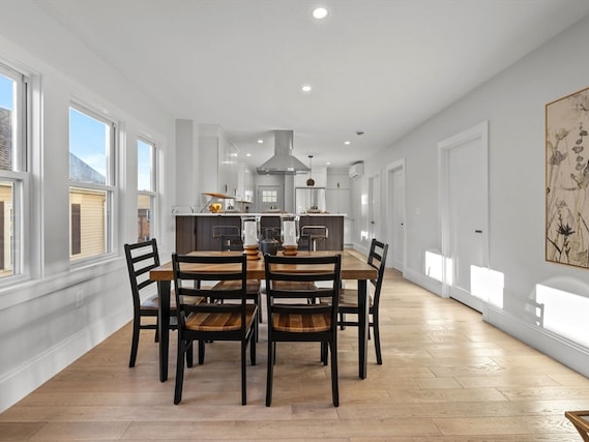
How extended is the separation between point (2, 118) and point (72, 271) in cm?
116

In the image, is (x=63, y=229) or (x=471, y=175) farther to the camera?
(x=471, y=175)

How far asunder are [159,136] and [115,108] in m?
1.11

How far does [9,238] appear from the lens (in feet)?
6.93

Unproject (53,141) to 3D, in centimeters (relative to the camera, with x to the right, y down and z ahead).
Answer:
(-173, -57, 237)

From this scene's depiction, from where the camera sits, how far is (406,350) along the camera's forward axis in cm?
280

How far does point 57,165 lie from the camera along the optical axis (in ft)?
7.95

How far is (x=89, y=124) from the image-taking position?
299 centimetres

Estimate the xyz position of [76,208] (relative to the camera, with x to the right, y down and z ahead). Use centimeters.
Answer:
(-185, -11, 281)

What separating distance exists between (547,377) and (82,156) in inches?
157

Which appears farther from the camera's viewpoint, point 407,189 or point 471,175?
point 407,189

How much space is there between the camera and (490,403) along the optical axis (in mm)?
2042

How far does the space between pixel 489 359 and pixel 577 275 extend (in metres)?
0.89

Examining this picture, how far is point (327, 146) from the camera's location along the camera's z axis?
276 inches

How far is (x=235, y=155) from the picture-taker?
7062mm

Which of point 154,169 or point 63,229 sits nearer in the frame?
point 63,229

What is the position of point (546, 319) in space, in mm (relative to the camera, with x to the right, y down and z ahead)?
(2059, 805, 2789)

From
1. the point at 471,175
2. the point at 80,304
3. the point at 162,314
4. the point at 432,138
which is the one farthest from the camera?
the point at 432,138

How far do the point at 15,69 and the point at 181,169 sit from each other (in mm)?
2932

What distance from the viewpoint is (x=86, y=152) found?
2.94m

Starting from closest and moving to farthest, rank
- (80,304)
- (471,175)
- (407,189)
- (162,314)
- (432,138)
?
(162,314)
(80,304)
(471,175)
(432,138)
(407,189)

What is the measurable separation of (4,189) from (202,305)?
1467 mm

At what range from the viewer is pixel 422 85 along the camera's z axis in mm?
3634
